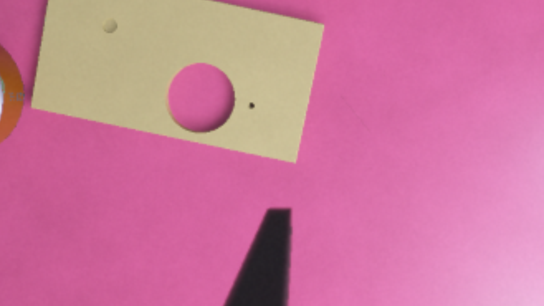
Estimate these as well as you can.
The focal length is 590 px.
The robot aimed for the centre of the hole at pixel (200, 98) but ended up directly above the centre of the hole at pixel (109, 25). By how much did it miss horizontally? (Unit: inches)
2.9
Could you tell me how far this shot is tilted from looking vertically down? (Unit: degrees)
10
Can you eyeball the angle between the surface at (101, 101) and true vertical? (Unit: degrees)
90
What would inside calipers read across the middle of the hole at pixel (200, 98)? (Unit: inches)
1.8
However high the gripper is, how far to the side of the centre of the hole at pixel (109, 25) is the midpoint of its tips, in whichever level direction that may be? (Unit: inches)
7.1
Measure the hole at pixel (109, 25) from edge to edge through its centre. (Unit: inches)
0.4
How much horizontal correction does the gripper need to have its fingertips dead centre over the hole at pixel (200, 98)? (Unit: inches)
4.5
